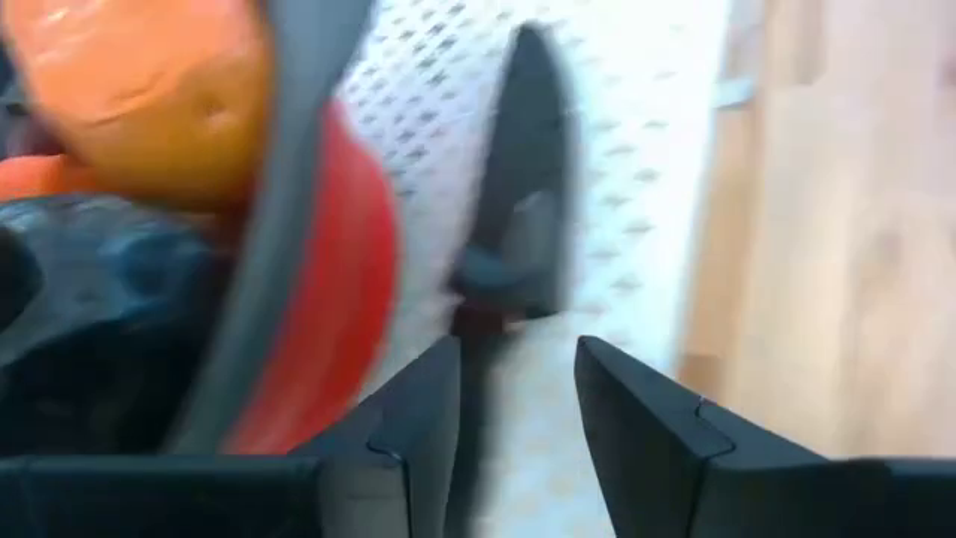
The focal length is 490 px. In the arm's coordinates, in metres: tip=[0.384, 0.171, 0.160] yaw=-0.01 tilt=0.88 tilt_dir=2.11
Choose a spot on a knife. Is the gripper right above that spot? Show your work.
Knife: at (514, 178)
Going straight down, the gripper lands at: (680, 411)
Error right in the image: about -0.007 m
Error up in the image: about 0.054 m
Image right, in the arm's axes = (cos(yaw), sin(yaw)) = (cos(-0.01), sin(-0.01)) = (1.000, -0.010)
Image up, in the arm's axes = (-sin(yaw), cos(yaw)) = (0.010, 1.000)
Move = error right * image right + error up * image up = -0.007 * (1.000, -0.010) + 0.054 * (0.010, 1.000) = (-0.006, 0.054) m
Target = tip + move = (0.384, 0.171) + (-0.006, 0.054) = (0.378, 0.225) m
Distance to move = sqrt((-0.006)^2 + 0.054^2) = 0.054 m
Lined up (within 0.02 m)? 0.054 >= 0.02, so no
